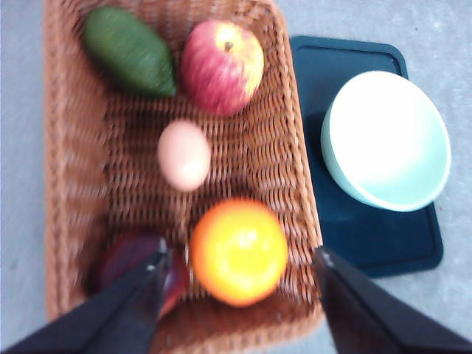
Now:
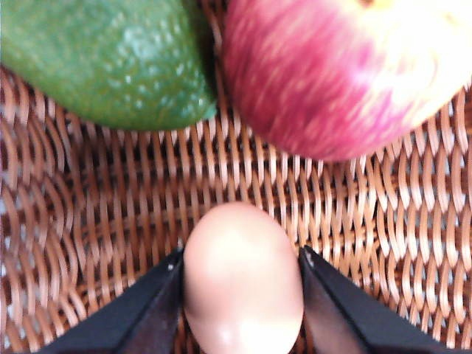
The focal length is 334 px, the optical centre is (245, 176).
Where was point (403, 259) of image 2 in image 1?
[260, 168]
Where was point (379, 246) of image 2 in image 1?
[251, 168]
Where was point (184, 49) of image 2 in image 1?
[165, 63]
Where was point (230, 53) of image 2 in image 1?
[181, 64]
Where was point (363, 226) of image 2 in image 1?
[243, 158]
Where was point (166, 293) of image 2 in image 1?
on the gripper
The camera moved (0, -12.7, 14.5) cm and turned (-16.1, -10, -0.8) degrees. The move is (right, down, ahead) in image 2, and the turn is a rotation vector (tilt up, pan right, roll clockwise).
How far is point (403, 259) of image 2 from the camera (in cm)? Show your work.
In image 1: (260, 168)
Lens distortion: small
Corrected for the turn = (260, 168) rotated by (16.1, 10, 0.8) degrees = (323, 70)
Shift in y = 70 - 259 = -189 px
Pixels from centre = 70 - 176 = -106 px
Depth = (focal length * move down - pixels from centre * move ahead) / shift = (334 * (-12.7) - (-106) * 14.5) / (-189) = (-4241.8 - (-1537)) / (-189) = -2704.8 / (-189) = 14.3 cm
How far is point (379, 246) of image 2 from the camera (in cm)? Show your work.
In image 1: (251, 168)
Lens distortion: small
Corrected for the turn = (251, 168) rotated by (16.1, 10, 0.8) degrees = (313, 70)
Shift in y = 70 - 246 = -176 px
Pixels from centre = 70 - 176 = -106 px
Depth = (focal length * move down - pixels from centre * move ahead) / shift = (334 * (-12.7) - (-106) * 14.5) / (-176) = (-4241.8 - (-1537)) / (-176) = -2704.8 / (-176) = 15.4 cm
